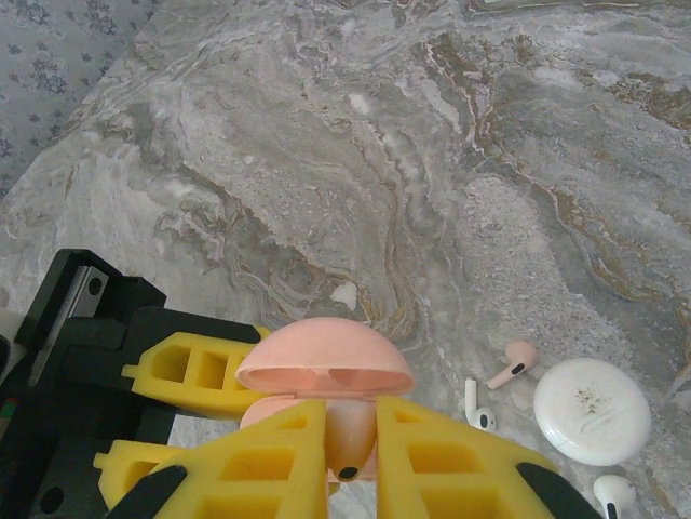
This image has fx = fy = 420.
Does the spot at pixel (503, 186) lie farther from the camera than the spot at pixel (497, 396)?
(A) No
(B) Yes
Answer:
(B)
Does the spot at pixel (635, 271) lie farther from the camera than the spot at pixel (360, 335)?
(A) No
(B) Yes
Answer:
(B)
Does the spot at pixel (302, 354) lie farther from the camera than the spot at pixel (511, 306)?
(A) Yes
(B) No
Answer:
(B)
